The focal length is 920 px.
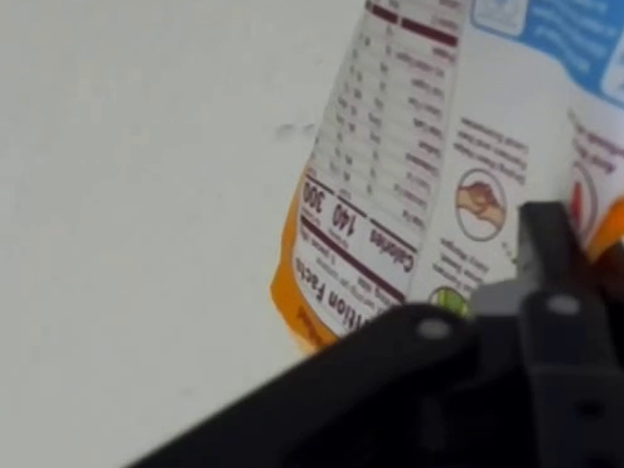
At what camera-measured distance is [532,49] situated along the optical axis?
160 mm

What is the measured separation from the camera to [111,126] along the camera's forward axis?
587 millimetres

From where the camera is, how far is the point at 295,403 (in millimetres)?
107

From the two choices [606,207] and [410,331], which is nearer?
[410,331]

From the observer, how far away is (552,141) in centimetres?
16.0

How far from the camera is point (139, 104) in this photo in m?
0.580

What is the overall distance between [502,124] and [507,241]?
0.073 ft

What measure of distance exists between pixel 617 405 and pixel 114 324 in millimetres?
592

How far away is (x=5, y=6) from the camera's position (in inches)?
21.51

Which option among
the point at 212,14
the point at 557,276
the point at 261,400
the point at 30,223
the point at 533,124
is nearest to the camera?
the point at 261,400

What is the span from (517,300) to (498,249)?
0.038 m

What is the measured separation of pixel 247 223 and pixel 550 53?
475mm

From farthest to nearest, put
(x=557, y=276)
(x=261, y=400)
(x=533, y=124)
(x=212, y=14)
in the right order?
(x=212, y=14) > (x=533, y=124) > (x=557, y=276) > (x=261, y=400)

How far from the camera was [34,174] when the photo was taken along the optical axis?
60.3 centimetres

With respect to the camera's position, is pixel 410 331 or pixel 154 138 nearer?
pixel 410 331

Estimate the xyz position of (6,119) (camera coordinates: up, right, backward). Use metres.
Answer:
(0.072, -0.186, -0.583)

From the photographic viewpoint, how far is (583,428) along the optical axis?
3.66 inches

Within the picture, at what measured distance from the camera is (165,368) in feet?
2.241

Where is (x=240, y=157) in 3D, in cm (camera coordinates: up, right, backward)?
(5.0, -4.6, -59.9)

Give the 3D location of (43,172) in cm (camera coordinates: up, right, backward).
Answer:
(4.0, -16.9, -60.2)

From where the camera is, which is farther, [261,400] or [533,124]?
[533,124]

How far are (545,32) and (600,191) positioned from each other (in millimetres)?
29

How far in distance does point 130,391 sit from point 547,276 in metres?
0.590
